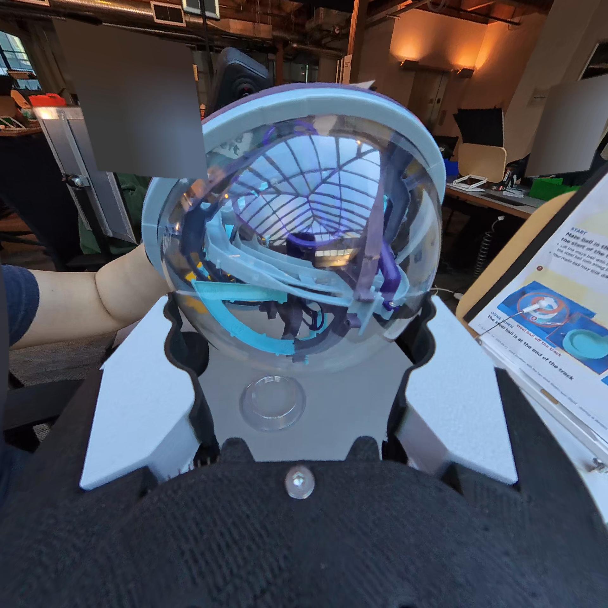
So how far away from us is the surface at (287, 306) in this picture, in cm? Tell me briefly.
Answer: That's 11.6 centimetres.
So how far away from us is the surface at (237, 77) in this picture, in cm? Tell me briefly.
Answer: That's 20.4 centimetres.
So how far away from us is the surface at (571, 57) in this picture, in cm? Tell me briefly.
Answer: That's 325.8 centimetres.
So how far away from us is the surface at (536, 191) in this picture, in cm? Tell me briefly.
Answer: That's 168.4 centimetres.
